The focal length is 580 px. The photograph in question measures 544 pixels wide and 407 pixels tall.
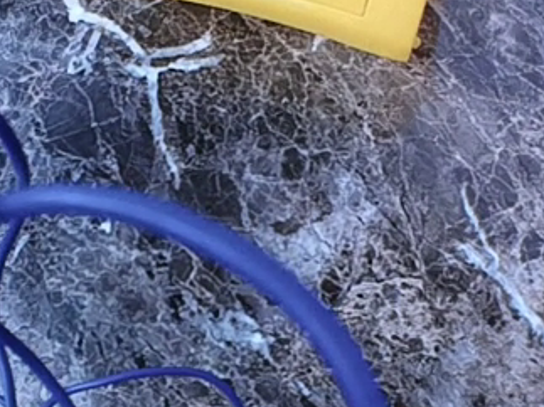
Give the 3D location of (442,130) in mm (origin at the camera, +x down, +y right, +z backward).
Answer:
(-24, 55, -179)

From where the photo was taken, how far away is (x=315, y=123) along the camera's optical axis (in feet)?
0.603

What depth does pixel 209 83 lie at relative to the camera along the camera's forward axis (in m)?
0.193

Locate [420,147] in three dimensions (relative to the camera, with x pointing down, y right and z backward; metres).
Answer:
(-0.018, 0.047, -0.178)

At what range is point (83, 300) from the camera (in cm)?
17.1

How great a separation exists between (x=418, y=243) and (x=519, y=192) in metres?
0.037

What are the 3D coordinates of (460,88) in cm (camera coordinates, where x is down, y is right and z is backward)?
(-3.8, 6.3, -18.4)

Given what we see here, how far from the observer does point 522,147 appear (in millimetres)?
175

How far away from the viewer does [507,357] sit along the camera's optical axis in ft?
0.505

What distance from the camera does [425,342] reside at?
0.158 m

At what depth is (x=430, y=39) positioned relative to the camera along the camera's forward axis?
0.628ft

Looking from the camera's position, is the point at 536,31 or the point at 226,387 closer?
the point at 226,387

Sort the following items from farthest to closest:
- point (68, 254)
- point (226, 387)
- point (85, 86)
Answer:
point (85, 86) → point (68, 254) → point (226, 387)

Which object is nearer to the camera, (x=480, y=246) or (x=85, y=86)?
(x=480, y=246)

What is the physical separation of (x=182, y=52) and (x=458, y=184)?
10.3 centimetres

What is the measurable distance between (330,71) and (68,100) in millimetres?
93

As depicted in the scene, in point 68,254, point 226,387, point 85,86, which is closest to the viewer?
point 226,387

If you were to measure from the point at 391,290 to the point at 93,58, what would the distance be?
0.133m

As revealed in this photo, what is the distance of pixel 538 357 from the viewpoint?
0.502 ft

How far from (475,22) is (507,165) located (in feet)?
0.180

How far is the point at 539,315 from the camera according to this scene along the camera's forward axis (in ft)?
0.515

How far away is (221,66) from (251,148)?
34 mm

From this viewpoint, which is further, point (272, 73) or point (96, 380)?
point (272, 73)
